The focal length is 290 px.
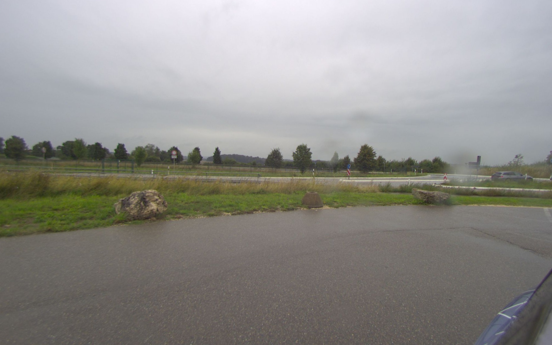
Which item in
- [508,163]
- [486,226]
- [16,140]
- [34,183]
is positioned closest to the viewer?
[486,226]

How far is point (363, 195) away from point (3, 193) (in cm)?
1089

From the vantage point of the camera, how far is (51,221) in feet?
18.4

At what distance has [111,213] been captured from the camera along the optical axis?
642cm

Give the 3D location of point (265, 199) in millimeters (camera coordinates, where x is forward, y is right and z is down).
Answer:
(9601, -337, 839)

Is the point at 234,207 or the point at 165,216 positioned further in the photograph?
the point at 234,207

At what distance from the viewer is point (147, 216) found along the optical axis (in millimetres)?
6492

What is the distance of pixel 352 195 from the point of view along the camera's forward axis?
11.3m

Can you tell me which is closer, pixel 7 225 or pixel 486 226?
pixel 7 225

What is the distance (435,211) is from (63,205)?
971 centimetres

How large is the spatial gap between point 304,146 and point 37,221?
40.6m

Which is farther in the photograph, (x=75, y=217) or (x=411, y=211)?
(x=411, y=211)

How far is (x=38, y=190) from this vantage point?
24.1 feet

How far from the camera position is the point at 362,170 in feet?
157

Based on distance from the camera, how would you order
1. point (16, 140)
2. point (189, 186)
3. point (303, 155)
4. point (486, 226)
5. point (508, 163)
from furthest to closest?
point (16, 140) → point (508, 163) → point (303, 155) → point (189, 186) → point (486, 226)

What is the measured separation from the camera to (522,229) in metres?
6.55

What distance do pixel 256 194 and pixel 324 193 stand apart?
2822mm

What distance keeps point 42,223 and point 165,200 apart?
2922 mm

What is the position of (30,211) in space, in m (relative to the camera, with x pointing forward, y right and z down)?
(6.05, -5.12, 0.79)

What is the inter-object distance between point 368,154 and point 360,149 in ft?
5.36

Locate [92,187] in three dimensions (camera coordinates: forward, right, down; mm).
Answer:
(8212, -5207, 419)

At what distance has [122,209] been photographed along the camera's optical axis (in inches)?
246

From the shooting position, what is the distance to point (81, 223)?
5616mm
